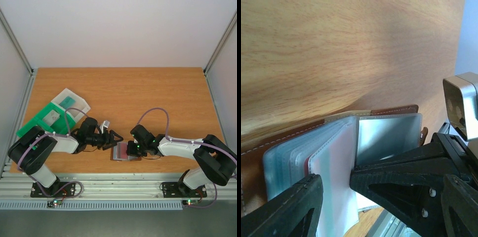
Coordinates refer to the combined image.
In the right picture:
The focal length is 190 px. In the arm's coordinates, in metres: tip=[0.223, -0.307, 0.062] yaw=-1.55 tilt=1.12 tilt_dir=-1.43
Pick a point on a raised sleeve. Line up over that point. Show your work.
Raised sleeve: at (335, 168)
Where the gripper would land: (326, 166)
Error right in the picture ~ 0.011 m
Error up in the picture ~ -0.008 m
Picture right, in the arm's axes = (cos(yaw), sin(yaw)) = (cos(-1.55), sin(-1.55)) = (0.021, -1.000)
Picture up, in the arm's axes = (-sin(yaw), cos(yaw)) = (1.000, 0.021)
Move = error right * picture right + error up * picture up = 0.011 * (0.021, -1.000) + (-0.008) * (1.000, 0.021) = (-0.008, -0.011) m
Goal = tip + move = (0.223, -0.307) + (-0.008, -0.011) = (0.215, -0.318) m
Distance to move = sqrt((-0.008)**2 + (-0.011)**2) = 0.014 m
Lined up to begin with (within 0.02 m)? 0.014 < 0.02, so yes
